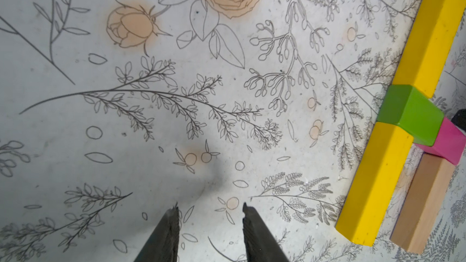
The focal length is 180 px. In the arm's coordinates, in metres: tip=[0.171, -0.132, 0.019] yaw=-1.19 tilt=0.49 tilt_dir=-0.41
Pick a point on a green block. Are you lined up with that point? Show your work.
Green block: at (407, 111)
Going straight down, the gripper lands at: (199, 202)
Error right in the picture ≈ 0.161 m
Error up in the picture ≈ 0.043 m
Picture right, in the arm's axes = (cos(yaw), sin(yaw)) = (cos(-1.19), sin(-1.19)) = (0.372, -0.928)
Picture up, in the arm's axes = (-sin(yaw), cos(yaw)) = (0.928, 0.372)
Move = error right × picture right + error up × picture up = 0.161 × (0.372, -0.928) + 0.043 × (0.928, 0.372) = (0.100, -0.133) m
Goal = tip + move = (0.171, -0.132) + (0.100, -0.133) = (0.271, -0.265) m
Length of the move = √(0.100² + (-0.133)²) = 0.166 m
Lined up (within 0.02 m)? 0.166 ≥ 0.02, so no
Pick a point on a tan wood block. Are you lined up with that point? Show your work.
Tan wood block: at (420, 216)
Going straight down, the gripper lands at: (199, 202)
Error right in the picture ≈ 0.215 m
Error up in the picture ≈ -0.054 m
Picture right, in the arm's axes = (cos(yaw), sin(yaw)) = (cos(-1.19), sin(-1.19)) = (0.372, -0.928)
Picture up, in the arm's axes = (-sin(yaw), cos(yaw)) = (0.928, 0.372)
Move = error right × picture right + error up × picture up = 0.215 × (0.372, -0.928) + (-0.054) × (0.928, 0.372) = (0.030, -0.220) m
Goal = tip + move = (0.171, -0.132) + (0.030, -0.220) = (0.201, -0.352) m
Length of the move = √(0.030² + (-0.220)²) = 0.222 m
Lined up (within 0.02 m)? 0.222 ≥ 0.02, so no
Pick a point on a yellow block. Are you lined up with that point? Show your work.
Yellow block: at (378, 172)
Going straight down, the gripper lands at: (199, 202)
Error right in the picture ≈ 0.137 m
Error up in the picture ≈ 0.001 m
Picture right, in the arm's axes = (cos(yaw), sin(yaw)) = (cos(-1.19), sin(-1.19)) = (0.372, -0.928)
Picture up, in the arm's axes = (-sin(yaw), cos(yaw)) = (0.928, 0.372)
Move = error right × picture right + error up × picture up = 0.137 × (0.372, -0.928) + 0.001 × (0.928, 0.372) = (0.052, -0.127) m
Goal = tip + move = (0.171, -0.132) + (0.052, -0.127) = (0.223, -0.259) m
Length of the move = √(0.052² + (-0.127)²) = 0.137 m
Lined up (within 0.02 m)? 0.137 ≥ 0.02, so no
